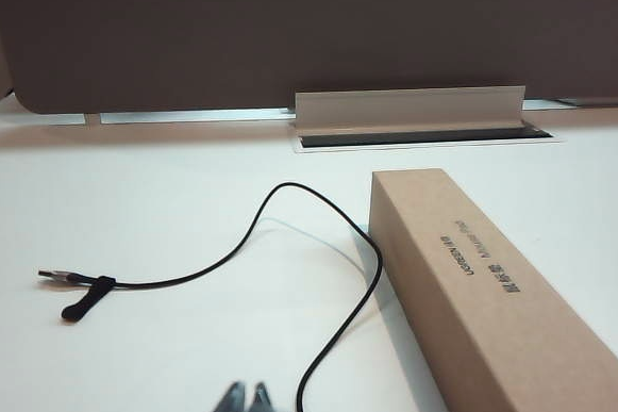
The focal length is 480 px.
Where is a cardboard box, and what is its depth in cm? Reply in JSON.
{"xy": [534, 390], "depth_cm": 21.9}
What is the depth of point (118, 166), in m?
0.616
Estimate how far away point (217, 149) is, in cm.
66.8
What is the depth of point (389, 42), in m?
0.736
